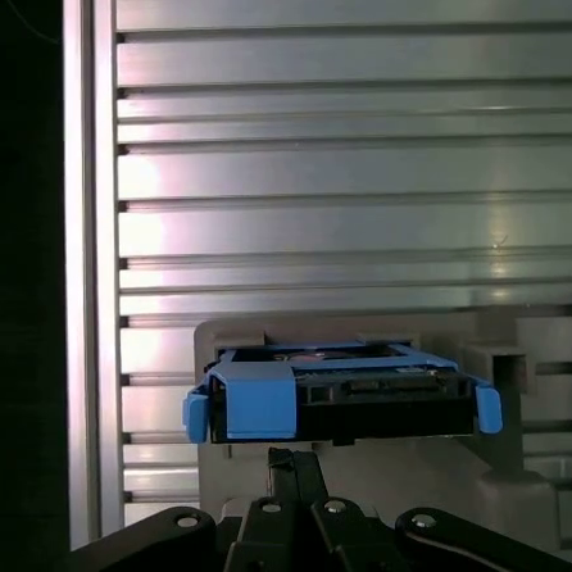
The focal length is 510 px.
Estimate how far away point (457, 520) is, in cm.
10.6
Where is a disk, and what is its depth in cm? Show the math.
Pixel: (340, 394)
Endpoints: (184, 400), (494, 387)
Size in the image = sqrt((494 - 184)^2 + (400 - 387)^2) = 310 px
True size: about 11.4 cm
Depth = focal length * true size / size in the image = 510 * 11.4 / 310 = 18.8 cm
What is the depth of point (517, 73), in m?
0.351
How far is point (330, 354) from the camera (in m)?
0.287
